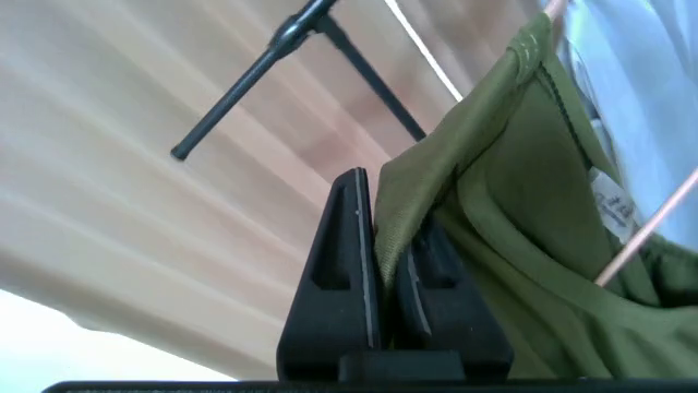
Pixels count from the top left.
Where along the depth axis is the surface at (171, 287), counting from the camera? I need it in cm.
112.4
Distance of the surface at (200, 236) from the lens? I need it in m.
1.001
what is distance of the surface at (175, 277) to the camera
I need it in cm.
109.5
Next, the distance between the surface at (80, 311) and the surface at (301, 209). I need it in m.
0.843
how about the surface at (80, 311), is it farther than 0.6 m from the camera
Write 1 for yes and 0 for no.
1
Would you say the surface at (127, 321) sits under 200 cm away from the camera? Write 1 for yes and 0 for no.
1
